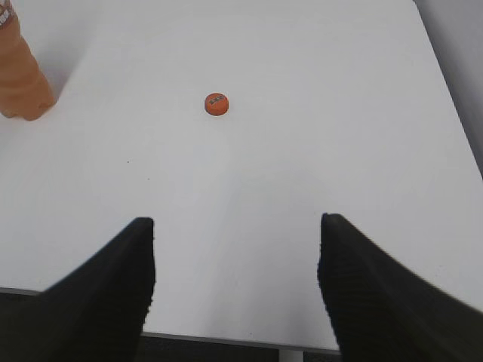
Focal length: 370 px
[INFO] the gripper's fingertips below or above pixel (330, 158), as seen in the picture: below
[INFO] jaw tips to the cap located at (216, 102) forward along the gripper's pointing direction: 344 millimeters
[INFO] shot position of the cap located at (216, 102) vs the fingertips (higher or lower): higher
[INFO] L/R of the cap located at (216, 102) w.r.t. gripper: left
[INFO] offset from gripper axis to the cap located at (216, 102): left by 21 millimeters and down by 42 millimeters
